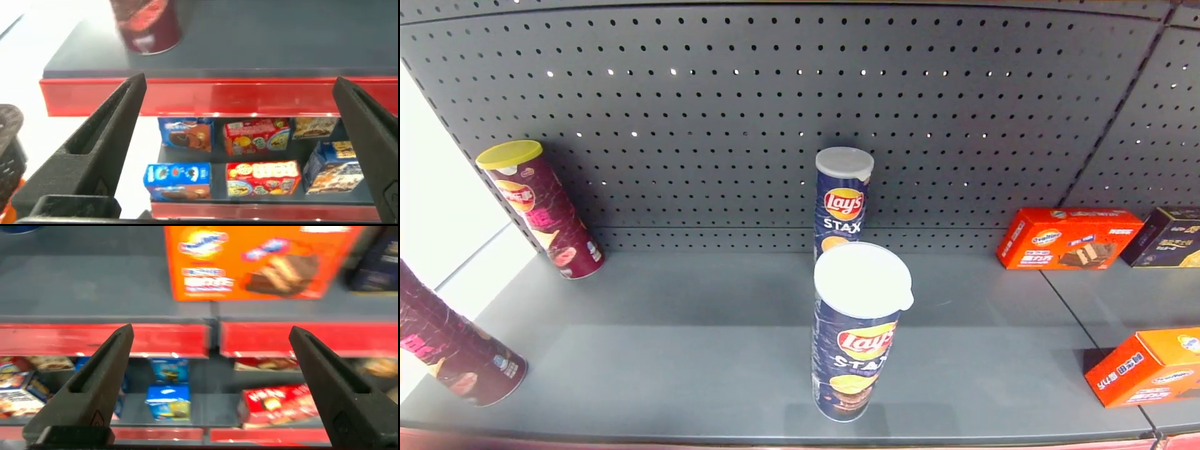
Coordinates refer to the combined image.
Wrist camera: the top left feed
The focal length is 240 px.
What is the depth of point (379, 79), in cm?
23.0
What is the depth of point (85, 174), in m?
0.07
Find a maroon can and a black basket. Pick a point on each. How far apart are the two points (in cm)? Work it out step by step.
Maroon can: pixel (141, 6), depth ≈ 21.7 cm
Black basket: pixel (0, 153), depth ≈ 25.5 cm
Gap across the image ≈ 21.9 cm
Depth gap = 25.5 - 21.7 = 3.8 cm
Distance = √(gap across the image² + depth gap²) = √(21.9² + 3.8²) = 22.2 cm
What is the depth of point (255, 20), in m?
0.29
